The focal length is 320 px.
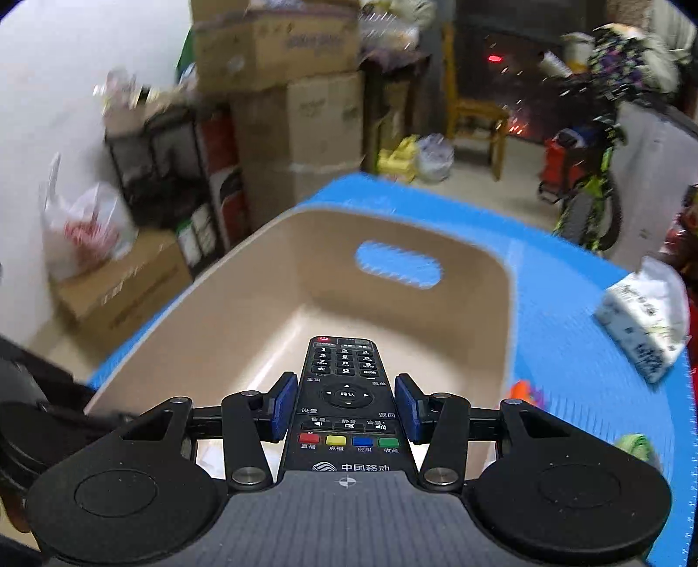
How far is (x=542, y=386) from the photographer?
0.288m

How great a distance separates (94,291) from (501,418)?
3.375 feet

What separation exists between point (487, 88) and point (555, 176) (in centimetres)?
139.4

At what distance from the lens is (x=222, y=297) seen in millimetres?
242

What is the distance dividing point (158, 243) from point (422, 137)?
5.495 ft

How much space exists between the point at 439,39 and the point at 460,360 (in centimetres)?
198.4

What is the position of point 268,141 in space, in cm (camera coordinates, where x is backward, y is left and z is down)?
(-88.7, 24.4, -50.4)

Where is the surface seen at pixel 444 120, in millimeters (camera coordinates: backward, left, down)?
(-1839, -639, -1232)

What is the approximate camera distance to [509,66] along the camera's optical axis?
2058mm

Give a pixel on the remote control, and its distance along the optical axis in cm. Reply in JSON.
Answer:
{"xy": [345, 393], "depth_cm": 11.3}

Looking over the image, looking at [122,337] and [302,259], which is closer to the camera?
[302,259]

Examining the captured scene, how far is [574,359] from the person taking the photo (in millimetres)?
308

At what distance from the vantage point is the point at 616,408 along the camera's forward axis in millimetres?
257

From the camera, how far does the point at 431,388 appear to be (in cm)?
29.3

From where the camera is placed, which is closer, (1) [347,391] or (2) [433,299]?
(1) [347,391]

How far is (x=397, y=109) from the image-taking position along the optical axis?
1392 mm

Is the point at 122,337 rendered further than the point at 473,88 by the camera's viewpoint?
No

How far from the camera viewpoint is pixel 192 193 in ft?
3.173
